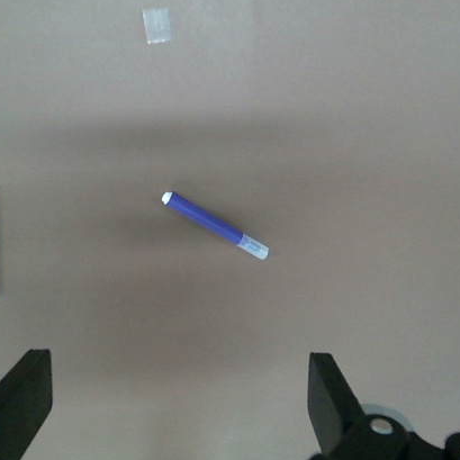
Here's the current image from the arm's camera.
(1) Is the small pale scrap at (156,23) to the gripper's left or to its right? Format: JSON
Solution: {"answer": "left"}
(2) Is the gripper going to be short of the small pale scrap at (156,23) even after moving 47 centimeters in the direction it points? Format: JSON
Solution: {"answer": false}
